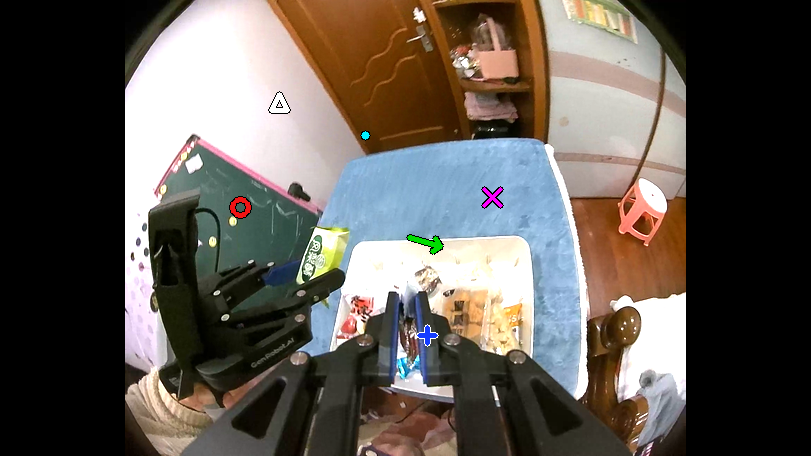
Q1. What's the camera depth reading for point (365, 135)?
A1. 163.4 centimeters

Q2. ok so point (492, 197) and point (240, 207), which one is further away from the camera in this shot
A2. point (240, 207)

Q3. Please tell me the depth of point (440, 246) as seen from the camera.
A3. 36.9 centimeters

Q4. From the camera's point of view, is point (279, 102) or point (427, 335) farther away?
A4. point (279, 102)

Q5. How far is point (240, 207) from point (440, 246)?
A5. 68.5 centimeters

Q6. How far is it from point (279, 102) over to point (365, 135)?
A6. 86.0 centimeters

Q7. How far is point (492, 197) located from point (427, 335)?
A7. 44.5 centimeters

